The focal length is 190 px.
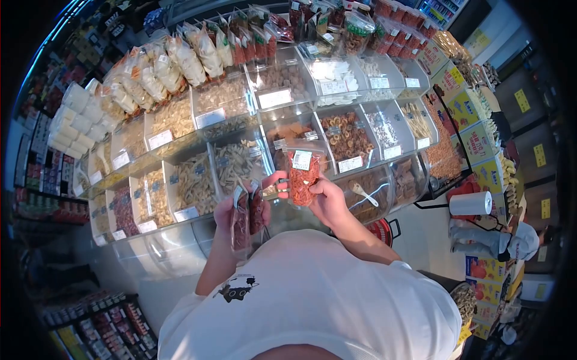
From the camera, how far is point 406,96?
0.657 meters

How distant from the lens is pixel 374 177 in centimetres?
89.3

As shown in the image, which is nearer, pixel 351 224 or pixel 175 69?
pixel 351 224

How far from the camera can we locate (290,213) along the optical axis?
918 mm

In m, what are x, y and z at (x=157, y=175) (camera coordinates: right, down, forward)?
(-0.523, -0.033, 0.605)

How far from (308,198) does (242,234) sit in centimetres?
14.5

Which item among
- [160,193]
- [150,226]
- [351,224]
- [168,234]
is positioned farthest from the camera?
[168,234]

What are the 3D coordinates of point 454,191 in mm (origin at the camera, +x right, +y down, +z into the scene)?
(2043, 99, 1563)

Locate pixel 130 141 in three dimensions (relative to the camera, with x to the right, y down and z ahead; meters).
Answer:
(-0.648, -0.170, 0.538)

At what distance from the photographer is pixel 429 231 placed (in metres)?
1.516

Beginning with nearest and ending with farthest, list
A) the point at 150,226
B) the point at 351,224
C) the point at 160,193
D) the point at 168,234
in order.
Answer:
the point at 351,224, the point at 150,226, the point at 160,193, the point at 168,234

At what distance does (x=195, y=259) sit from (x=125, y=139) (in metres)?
0.663

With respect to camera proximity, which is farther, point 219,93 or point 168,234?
point 168,234

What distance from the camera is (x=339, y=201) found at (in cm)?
33.4

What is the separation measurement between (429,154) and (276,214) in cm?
100.8

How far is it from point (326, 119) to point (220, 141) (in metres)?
0.405

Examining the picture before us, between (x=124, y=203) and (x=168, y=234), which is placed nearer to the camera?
(x=124, y=203)

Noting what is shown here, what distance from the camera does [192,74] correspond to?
41.5 cm

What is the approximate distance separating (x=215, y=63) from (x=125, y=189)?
0.674 meters

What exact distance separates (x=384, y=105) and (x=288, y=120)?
1.518 ft

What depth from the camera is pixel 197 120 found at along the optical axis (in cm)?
48.4

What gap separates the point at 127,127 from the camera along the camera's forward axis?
1.722 ft

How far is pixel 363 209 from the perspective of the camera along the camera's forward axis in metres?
0.910
